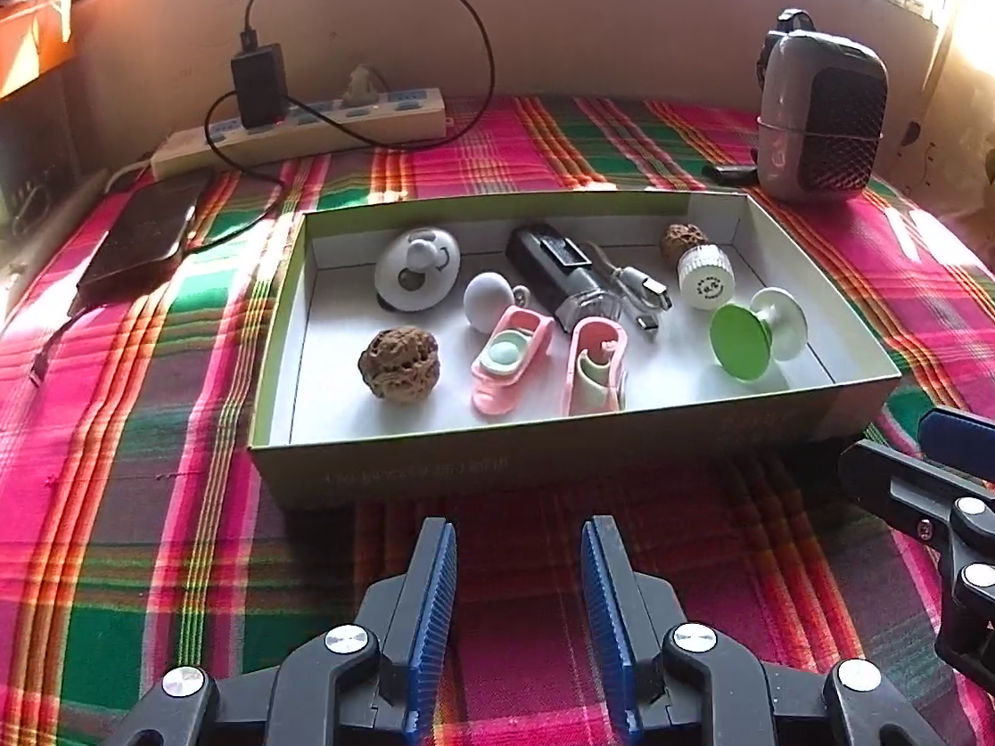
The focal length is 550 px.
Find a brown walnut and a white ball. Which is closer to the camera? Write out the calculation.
Brown walnut: pixel (398, 364), depth ≈ 19.1 cm
White ball: pixel (488, 301), depth ≈ 22.4 cm
Compare the depths: 19.1 < 22.4
Answer: brown walnut
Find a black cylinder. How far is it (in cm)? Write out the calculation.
Pixel: (562, 274)
Opposite edges: (535, 298), (588, 257)
Size in pixels = √((588 - 535)² + (298 - 257)²) = 67 px
True size ≈ 3.0 cm
Depth = focal length · true size / size in pixels = 550 · 3.0 / 67 = 24.6 cm
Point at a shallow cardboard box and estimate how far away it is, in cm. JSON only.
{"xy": [562, 453], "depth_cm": 17.1}
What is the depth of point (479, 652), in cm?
14.6
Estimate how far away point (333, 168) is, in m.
0.368
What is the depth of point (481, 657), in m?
0.146
